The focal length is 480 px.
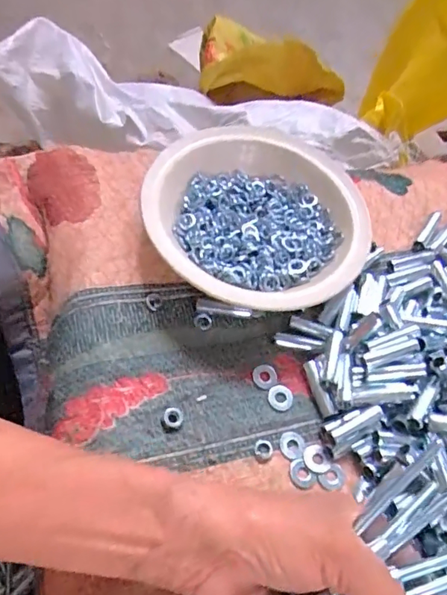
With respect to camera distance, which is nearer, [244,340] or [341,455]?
[341,455]

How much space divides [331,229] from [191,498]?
240 mm

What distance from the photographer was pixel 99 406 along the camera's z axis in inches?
12.25

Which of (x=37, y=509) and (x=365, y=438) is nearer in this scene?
(x=37, y=509)

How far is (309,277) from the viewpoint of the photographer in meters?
0.360

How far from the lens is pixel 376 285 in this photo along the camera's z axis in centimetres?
40.5

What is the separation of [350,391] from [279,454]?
0.226 feet

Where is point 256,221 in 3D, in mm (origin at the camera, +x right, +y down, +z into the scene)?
(26, -59, 382)

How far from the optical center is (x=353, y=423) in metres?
0.325

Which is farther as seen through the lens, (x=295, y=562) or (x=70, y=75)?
(x=70, y=75)

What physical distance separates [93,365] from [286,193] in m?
0.213

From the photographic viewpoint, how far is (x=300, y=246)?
37.0 cm

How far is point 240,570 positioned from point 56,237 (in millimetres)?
268

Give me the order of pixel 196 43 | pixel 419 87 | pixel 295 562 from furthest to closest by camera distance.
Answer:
1. pixel 196 43
2. pixel 419 87
3. pixel 295 562

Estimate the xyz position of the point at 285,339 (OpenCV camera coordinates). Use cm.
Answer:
(4.6, 3.1, 35.9)

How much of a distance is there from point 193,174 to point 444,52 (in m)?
0.682

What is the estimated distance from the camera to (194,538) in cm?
21.7

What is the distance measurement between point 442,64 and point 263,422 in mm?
789

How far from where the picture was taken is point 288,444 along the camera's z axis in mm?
329

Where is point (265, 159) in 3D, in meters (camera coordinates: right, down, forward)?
(0.036, -0.116, 0.412)

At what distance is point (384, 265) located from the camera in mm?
419

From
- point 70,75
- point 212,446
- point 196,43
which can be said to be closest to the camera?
point 212,446

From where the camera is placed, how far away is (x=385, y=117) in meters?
0.708
